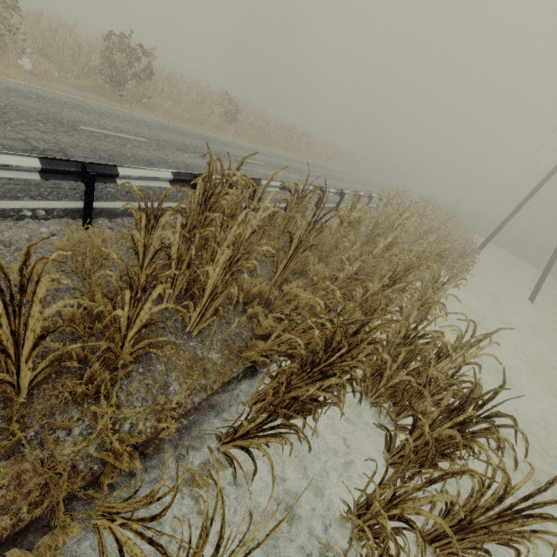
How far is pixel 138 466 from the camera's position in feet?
7.41

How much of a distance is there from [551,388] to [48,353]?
480 inches

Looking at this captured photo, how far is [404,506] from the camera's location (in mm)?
2443

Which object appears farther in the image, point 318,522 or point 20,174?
point 20,174

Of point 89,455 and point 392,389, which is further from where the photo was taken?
point 392,389

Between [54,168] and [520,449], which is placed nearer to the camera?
[54,168]

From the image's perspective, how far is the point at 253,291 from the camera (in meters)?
4.39

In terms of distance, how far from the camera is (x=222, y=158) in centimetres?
1045

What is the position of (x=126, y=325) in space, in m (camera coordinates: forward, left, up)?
(2.52, 1.37, -0.43)

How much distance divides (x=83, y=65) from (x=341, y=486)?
692 inches

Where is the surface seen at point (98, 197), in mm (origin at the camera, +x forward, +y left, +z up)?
(4910, 3169, 1419)

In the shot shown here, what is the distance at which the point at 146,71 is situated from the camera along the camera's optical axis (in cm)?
1223

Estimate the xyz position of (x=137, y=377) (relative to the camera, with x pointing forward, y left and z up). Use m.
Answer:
(2.86, 1.45, -1.01)

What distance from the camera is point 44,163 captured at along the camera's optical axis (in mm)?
3658

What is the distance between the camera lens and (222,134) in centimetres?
1648

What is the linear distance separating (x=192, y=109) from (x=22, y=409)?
18119mm

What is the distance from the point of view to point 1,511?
6.11 ft

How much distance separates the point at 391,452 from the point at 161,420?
2870 mm

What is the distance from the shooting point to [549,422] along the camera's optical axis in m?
6.73

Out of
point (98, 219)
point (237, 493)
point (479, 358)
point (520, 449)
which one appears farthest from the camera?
point (479, 358)

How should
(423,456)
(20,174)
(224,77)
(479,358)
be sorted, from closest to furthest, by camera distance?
1. (423,456)
2. (20,174)
3. (479,358)
4. (224,77)

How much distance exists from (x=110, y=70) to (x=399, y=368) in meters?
16.0
